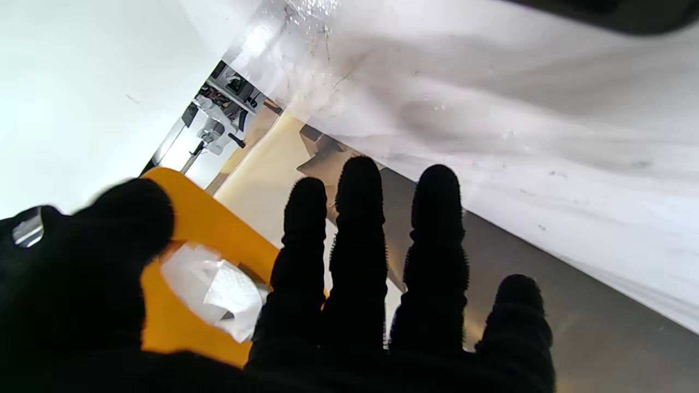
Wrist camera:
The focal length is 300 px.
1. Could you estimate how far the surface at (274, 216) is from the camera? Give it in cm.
76.5 cm.
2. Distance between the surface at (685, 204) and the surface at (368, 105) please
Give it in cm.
26.5 cm.
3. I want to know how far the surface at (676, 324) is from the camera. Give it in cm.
33.2 cm.
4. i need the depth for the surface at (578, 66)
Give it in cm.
11.8 cm.
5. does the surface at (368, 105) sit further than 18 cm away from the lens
Yes.
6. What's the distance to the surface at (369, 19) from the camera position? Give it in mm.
183 mm.
